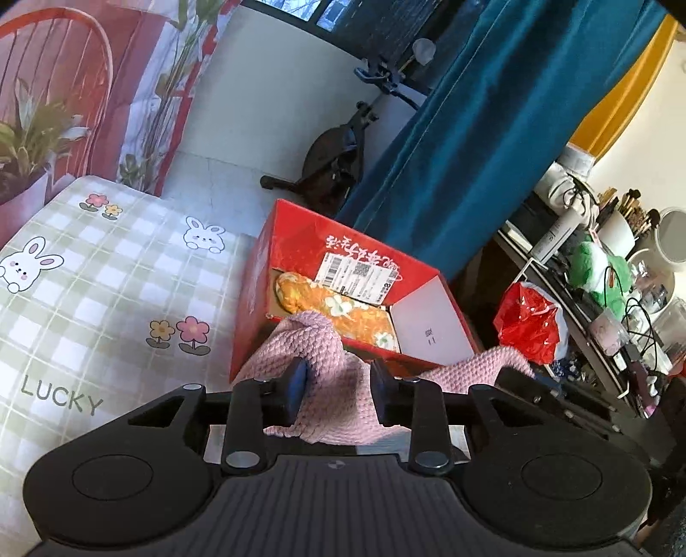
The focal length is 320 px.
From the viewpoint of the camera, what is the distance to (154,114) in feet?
1.980

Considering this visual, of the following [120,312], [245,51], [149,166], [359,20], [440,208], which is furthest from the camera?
[359,20]

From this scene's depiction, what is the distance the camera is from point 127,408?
0.246m

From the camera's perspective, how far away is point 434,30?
5.277ft

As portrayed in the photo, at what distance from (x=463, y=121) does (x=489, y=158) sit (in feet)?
0.270

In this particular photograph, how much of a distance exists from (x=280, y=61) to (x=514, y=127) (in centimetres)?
163.2

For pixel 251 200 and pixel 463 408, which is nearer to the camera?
pixel 463 408

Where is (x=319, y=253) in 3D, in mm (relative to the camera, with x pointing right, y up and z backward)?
(-27, 54, -487)

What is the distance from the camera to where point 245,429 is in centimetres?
7.1

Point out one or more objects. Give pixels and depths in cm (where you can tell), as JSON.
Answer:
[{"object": "pink knit", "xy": [320, 386], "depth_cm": 13.9}, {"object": "label", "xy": [356, 277], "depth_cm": 52.3}, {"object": "orange floral cloth", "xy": [343, 309], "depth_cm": 50.7}, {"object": "shelf", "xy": [574, 327], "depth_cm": 51.6}, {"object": "red box", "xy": [257, 300]}]

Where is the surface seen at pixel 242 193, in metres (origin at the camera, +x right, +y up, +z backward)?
(-0.545, 0.549, -1.731)

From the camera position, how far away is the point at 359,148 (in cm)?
157.0

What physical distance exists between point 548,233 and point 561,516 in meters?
0.726

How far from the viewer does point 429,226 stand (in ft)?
2.020

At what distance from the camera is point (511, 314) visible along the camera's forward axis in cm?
52.5

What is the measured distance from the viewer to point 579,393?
0.663 feet

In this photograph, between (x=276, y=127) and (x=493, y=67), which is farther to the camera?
(x=276, y=127)

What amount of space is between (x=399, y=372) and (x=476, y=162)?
16.20 inches
